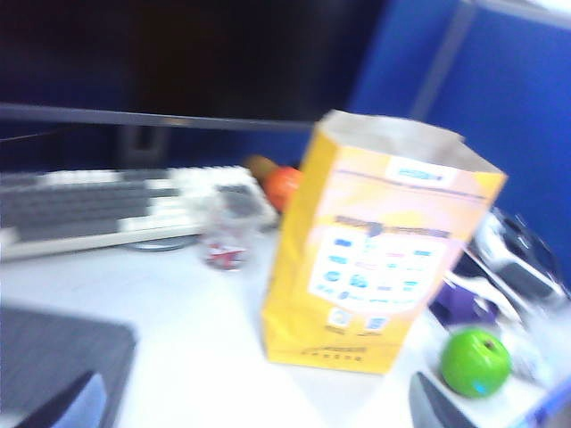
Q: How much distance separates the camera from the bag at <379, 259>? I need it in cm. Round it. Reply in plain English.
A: The distance from the camera to the bag at <379, 259> is 38 centimeters.
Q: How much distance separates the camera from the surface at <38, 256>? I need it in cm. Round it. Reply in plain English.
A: The distance from the camera to the surface at <38, 256> is 50 centimeters.
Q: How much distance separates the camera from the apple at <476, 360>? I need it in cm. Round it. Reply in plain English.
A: The distance from the camera to the apple at <476, 360> is 47 centimeters.
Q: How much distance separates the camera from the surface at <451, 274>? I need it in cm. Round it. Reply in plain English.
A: The distance from the camera to the surface at <451, 274> is 64 centimeters.
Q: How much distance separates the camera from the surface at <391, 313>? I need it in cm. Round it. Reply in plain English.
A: The distance from the camera to the surface at <391, 313> is 42 centimeters.
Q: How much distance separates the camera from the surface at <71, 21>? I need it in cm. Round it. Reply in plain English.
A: The distance from the camera to the surface at <71, 21> is 41 centimeters.
